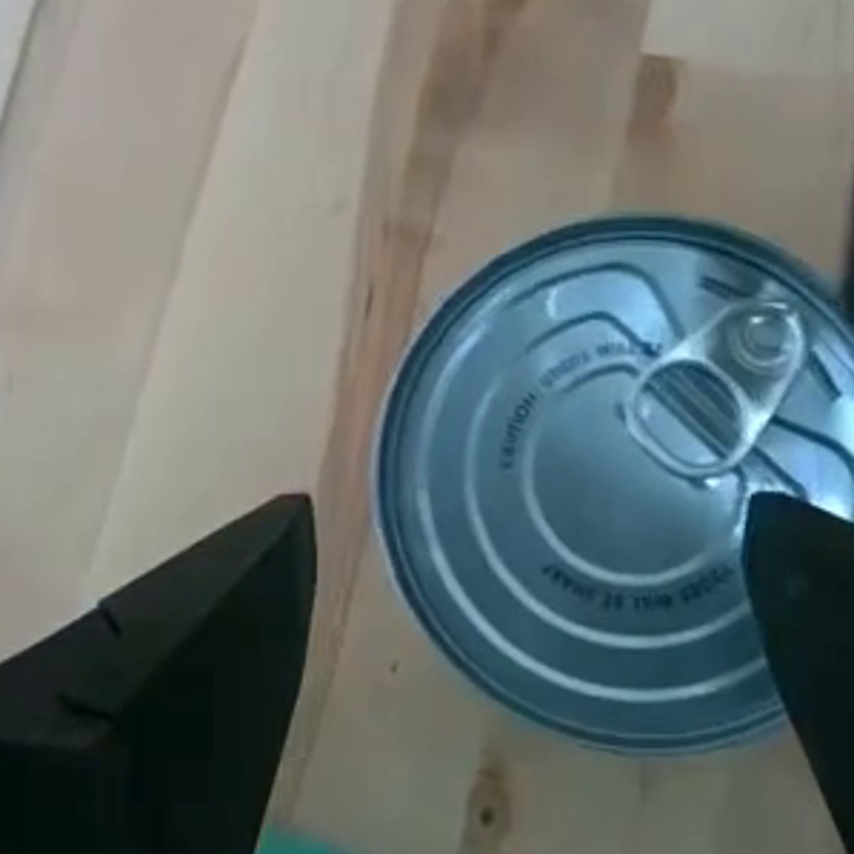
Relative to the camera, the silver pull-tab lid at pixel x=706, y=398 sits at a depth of 14.1 centimeters.
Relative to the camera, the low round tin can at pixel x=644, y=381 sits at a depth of 14.2 centimeters.
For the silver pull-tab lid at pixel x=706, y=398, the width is 1.8 centimeters.
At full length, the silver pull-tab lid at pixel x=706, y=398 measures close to 3.1 centimeters.
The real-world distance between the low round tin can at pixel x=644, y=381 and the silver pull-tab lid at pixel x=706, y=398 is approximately 1.0 centimeters.
